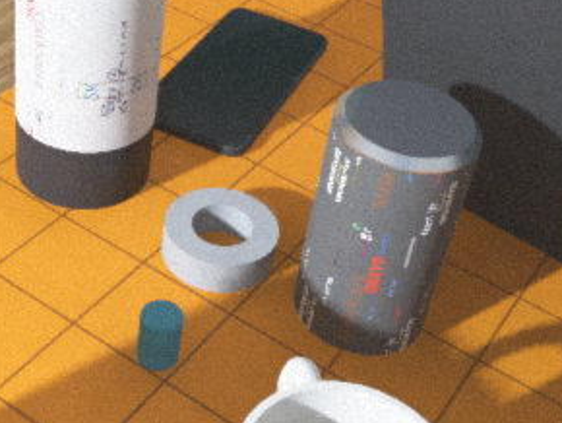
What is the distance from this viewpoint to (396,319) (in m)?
0.504

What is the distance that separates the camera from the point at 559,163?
1.748 ft

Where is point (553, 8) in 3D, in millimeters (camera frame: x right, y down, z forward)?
(115, -86, 454)

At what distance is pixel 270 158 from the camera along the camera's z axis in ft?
2.069

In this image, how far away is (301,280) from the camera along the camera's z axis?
52.2 cm

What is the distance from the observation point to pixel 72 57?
50.7cm

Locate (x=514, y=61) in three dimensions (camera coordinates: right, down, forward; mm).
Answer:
(108, -70, 496)

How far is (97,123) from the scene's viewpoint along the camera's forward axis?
53.4 centimetres

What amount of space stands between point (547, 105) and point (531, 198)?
7.9cm

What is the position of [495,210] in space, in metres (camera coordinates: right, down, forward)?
(0.119, -0.001, 0.602)

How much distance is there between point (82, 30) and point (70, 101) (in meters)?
0.043

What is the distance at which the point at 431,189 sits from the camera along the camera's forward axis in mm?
452

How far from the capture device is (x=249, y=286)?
545 millimetres

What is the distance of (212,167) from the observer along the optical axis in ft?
2.019
